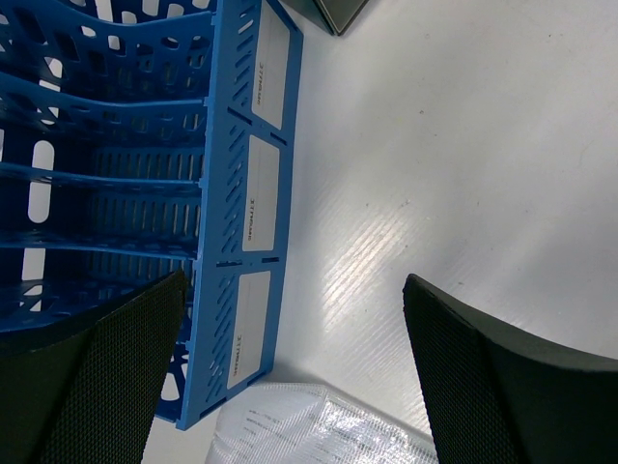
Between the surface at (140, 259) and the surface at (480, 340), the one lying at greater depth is the surface at (140, 259).
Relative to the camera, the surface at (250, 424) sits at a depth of 13.9in.
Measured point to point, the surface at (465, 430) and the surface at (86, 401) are 3.5in apart.
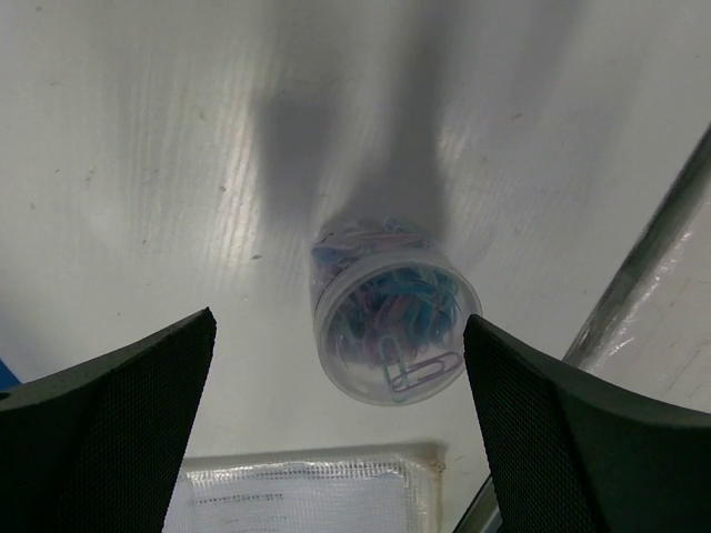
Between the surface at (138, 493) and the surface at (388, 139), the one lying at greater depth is the surface at (388, 139).
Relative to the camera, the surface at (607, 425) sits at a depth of 2.5in.
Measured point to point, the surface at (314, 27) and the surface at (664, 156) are 5.9in apart.
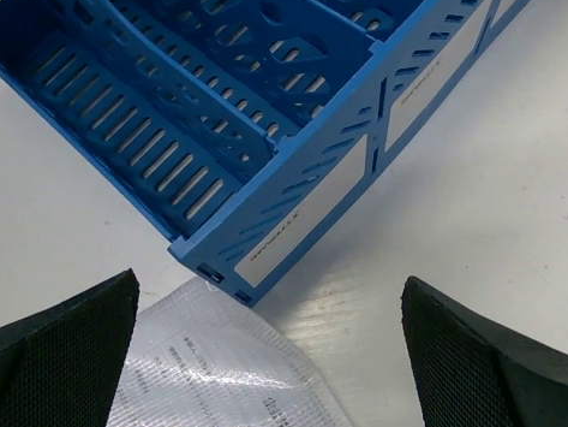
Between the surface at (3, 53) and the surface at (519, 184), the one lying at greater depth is the surface at (3, 53).
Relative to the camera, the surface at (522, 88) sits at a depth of 11.7in.
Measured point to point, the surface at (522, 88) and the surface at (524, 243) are 4.0in apart.
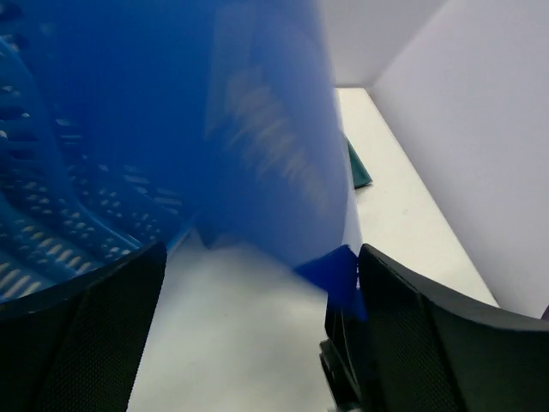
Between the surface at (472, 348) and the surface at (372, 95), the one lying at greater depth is the surface at (372, 95).
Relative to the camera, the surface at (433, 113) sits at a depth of 32.5in.
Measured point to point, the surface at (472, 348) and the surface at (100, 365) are 3.7in apart.
